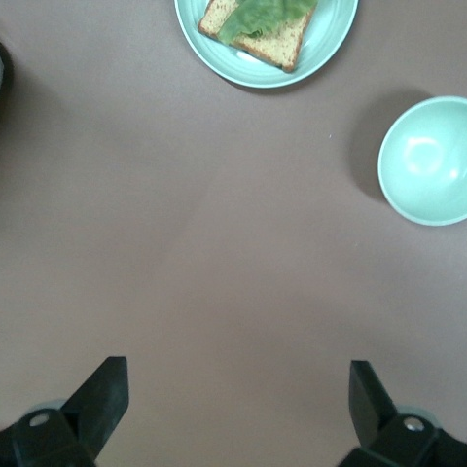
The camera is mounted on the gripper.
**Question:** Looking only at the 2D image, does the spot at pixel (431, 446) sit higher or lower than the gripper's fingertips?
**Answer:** Lower.

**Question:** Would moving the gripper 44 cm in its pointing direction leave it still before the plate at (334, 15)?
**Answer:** No.

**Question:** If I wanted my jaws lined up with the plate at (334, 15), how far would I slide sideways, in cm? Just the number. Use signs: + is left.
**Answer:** -8.9

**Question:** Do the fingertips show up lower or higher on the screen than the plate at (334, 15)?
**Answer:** Lower.

